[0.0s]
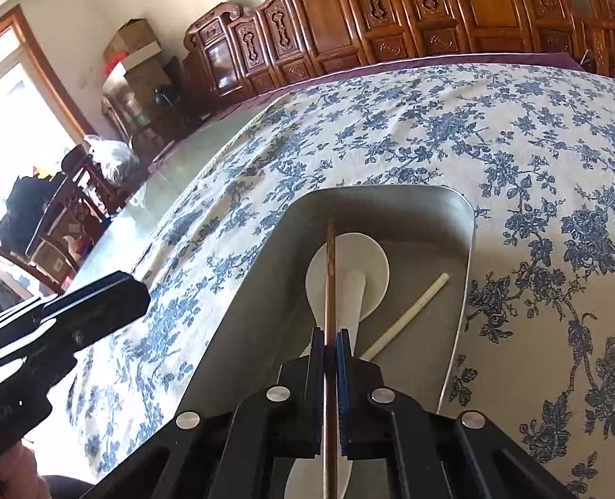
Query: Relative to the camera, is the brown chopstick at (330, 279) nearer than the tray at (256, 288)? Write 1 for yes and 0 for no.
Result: 1
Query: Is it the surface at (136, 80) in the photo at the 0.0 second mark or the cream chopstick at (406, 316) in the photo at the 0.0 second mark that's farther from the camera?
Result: surface at (136, 80) in the photo at the 0.0 second mark
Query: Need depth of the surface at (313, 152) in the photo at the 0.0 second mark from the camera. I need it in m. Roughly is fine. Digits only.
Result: 0.36
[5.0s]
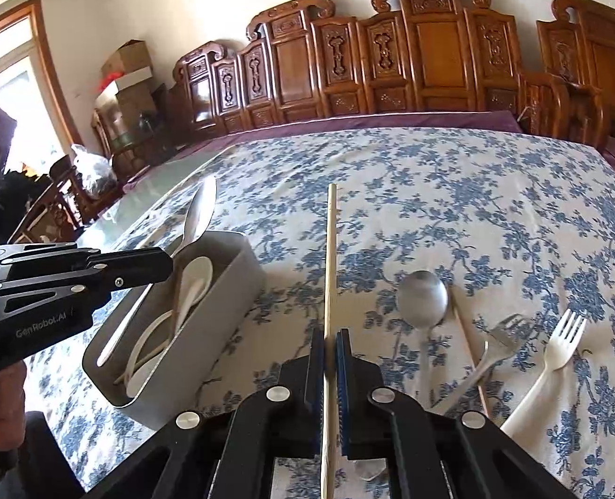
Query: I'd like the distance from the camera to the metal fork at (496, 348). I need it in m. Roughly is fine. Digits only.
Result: 0.16
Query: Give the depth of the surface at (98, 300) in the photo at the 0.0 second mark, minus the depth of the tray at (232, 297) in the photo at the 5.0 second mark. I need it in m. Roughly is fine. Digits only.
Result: -0.16
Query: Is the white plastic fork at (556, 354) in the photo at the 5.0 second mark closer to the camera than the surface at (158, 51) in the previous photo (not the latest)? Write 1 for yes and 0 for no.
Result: 1
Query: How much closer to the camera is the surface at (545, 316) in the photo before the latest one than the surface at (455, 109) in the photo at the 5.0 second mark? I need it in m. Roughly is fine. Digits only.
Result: 0.87
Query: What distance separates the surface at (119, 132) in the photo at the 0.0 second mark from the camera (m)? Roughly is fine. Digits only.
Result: 1.55
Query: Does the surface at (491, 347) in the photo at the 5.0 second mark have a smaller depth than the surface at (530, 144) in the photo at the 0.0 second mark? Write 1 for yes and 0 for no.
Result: 1
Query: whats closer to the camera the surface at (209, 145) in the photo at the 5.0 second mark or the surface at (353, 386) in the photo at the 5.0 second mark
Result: surface at (353, 386) in the photo at the 5.0 second mark
